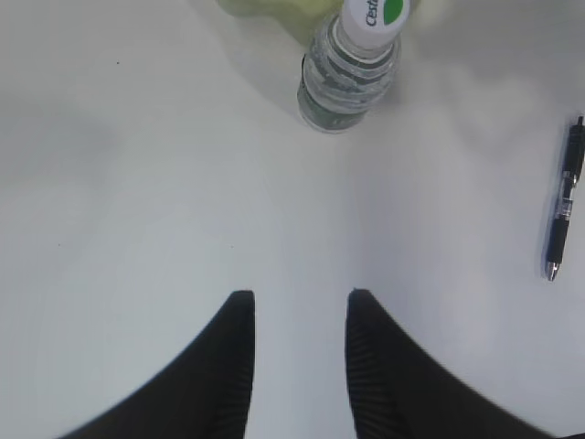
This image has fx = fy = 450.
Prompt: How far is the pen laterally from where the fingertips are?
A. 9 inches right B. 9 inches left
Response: A

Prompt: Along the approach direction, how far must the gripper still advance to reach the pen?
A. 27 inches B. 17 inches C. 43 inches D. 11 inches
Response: D

